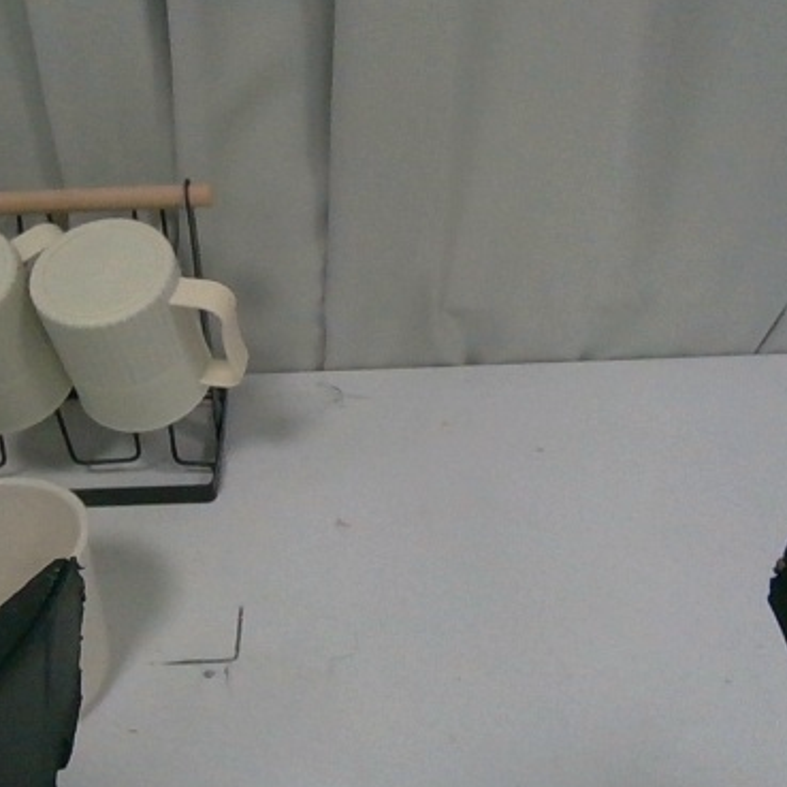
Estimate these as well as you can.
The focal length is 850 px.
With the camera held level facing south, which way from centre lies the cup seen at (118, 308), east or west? East
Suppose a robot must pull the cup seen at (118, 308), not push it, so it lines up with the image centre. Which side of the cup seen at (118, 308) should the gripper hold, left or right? Right
